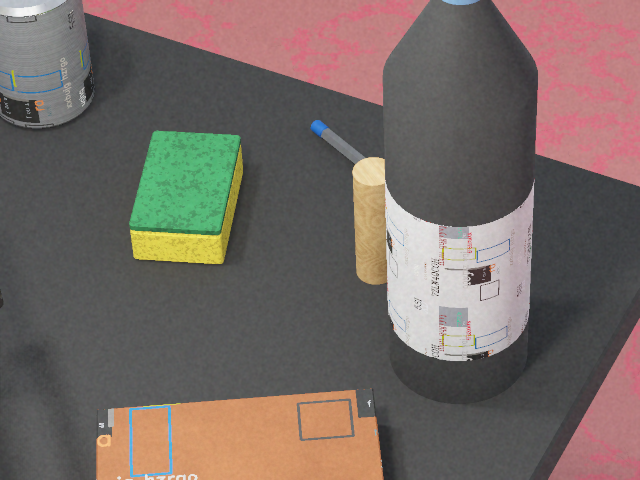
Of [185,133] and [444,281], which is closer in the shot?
[444,281]

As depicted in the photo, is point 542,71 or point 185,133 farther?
point 542,71

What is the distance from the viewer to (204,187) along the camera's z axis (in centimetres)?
151.4

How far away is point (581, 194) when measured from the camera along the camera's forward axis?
1.545 meters

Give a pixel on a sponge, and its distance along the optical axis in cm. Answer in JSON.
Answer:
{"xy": [187, 197], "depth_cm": 150.8}

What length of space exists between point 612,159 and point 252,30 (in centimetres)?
48.8

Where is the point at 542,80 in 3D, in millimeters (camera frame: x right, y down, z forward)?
(265, -190, 2704)

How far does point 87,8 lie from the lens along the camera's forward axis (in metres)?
2.833

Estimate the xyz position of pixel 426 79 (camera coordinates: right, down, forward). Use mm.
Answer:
(59, -88, 1250)

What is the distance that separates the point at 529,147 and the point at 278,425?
0.754 ft

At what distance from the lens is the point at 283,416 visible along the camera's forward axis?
136.9cm

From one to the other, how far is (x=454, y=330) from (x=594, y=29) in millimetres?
1456

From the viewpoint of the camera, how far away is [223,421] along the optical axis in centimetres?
136.8

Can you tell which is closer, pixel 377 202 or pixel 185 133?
pixel 377 202

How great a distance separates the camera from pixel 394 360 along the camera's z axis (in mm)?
1427

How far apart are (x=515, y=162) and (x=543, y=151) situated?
1.338 metres

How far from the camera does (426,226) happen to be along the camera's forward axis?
131.3 cm

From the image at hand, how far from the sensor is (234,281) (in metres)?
1.498
